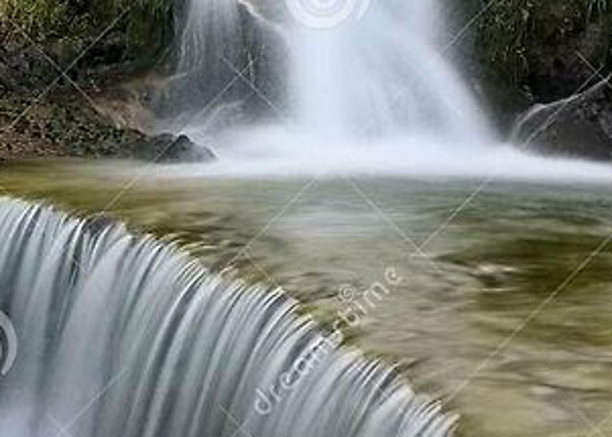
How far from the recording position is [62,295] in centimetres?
676

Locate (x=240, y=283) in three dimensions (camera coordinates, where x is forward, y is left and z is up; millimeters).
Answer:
(5613, 265, -265)

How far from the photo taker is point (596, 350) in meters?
4.86

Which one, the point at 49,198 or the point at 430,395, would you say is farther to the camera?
the point at 49,198

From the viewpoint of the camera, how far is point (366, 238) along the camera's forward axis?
6.63 meters

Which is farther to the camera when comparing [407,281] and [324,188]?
[324,188]

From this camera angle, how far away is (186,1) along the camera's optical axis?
413 inches

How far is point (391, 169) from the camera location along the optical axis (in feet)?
29.6

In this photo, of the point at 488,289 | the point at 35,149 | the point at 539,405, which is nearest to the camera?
the point at 539,405

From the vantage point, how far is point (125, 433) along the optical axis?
5.93 m

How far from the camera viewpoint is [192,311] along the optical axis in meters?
5.74

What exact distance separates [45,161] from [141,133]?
43.6 inches

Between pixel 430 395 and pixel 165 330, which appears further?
pixel 165 330

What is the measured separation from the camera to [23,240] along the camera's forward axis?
7078mm

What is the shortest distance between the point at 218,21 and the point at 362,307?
17.9 feet

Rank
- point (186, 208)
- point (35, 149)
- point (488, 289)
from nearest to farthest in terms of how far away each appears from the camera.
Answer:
1. point (488, 289)
2. point (186, 208)
3. point (35, 149)

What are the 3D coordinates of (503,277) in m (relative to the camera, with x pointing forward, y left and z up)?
(5.88, -0.82, -0.25)

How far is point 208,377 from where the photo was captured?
17.8 feet

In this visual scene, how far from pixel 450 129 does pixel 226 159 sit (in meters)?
1.62

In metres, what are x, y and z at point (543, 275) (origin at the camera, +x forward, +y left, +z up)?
(5.93, -0.99, -0.24)

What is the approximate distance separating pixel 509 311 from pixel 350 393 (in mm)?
988

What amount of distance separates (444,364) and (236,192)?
3.48 meters

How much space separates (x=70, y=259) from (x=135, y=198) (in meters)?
0.85
